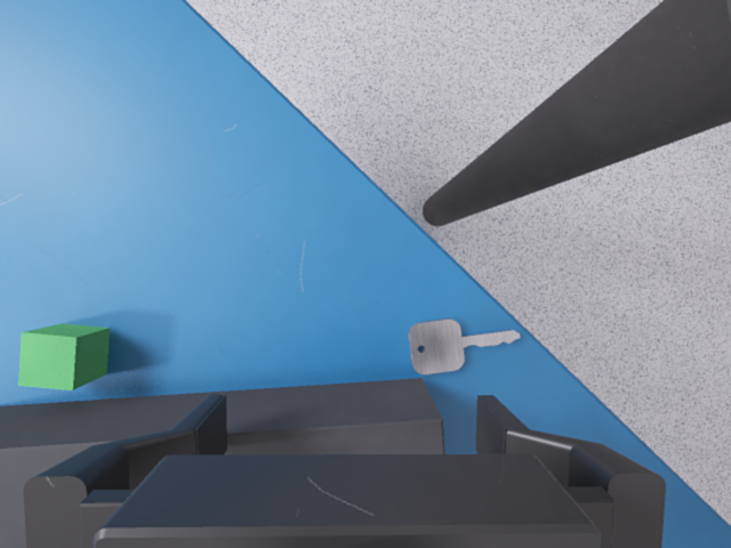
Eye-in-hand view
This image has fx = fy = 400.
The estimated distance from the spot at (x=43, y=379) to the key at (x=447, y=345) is 19.7 cm.
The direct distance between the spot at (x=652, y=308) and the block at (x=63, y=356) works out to 137.0 cm.
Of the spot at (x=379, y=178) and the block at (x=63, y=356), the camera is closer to the block at (x=63, y=356).
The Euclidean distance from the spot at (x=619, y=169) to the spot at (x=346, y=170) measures 120.1 cm.
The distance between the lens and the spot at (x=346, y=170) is 21.1 cm.
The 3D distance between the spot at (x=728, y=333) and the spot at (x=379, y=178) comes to 110.6 cm.
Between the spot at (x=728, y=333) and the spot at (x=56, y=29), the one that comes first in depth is the spot at (x=56, y=29).
